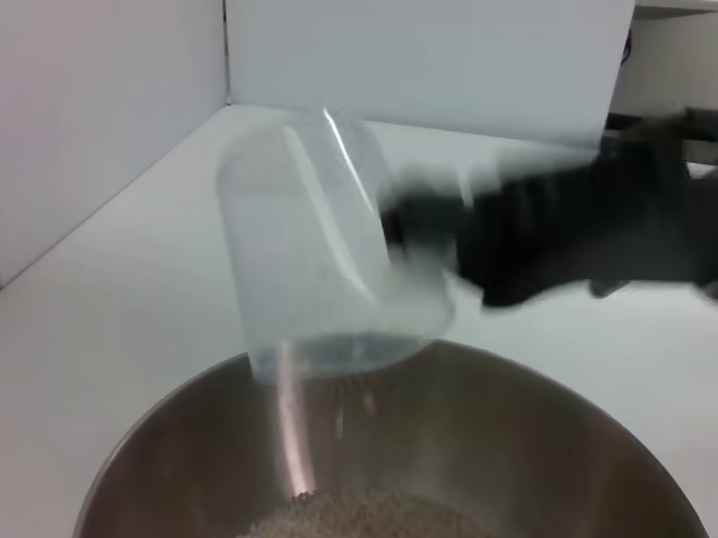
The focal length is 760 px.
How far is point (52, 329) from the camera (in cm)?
50.4
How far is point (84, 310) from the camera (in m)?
0.52
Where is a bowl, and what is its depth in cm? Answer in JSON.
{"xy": [454, 426], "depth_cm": 37.7}
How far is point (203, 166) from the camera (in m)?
0.71
